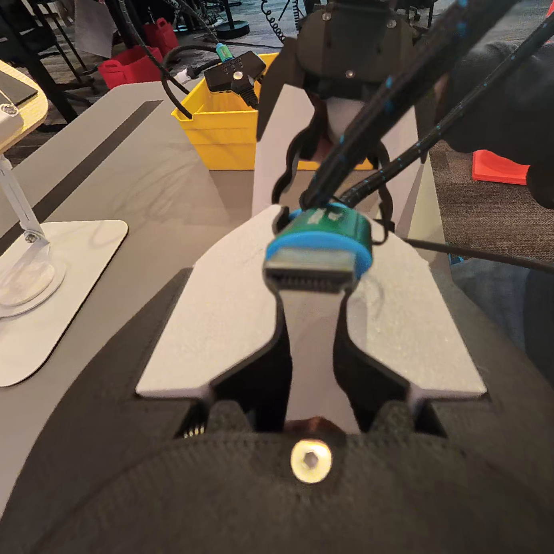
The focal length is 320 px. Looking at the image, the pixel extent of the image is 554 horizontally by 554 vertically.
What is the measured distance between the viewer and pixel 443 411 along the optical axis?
0.059 m

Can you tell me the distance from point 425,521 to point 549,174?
1.310 ft

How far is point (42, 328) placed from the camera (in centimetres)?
39.4

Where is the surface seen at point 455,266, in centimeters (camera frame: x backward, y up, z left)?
(-37.9, 1.7, -22.7)

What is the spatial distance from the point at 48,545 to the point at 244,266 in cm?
6.3

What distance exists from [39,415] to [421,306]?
0.374 meters

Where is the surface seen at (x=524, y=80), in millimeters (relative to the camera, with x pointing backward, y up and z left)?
(-244, 179, -225)

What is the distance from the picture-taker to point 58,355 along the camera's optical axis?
1.218 feet

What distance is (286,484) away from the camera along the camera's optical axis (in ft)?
0.167

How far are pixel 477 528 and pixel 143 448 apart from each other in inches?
2.03

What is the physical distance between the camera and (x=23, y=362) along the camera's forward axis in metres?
0.372

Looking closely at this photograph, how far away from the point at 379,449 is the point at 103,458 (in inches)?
1.76

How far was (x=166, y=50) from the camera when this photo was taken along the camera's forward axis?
3000 millimetres

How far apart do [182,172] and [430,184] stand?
38.9 cm

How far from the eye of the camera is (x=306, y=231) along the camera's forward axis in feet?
0.244

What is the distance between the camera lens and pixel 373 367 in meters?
0.068

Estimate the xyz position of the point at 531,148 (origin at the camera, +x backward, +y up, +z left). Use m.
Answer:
(-0.286, 0.134, -0.263)

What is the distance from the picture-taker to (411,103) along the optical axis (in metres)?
0.066
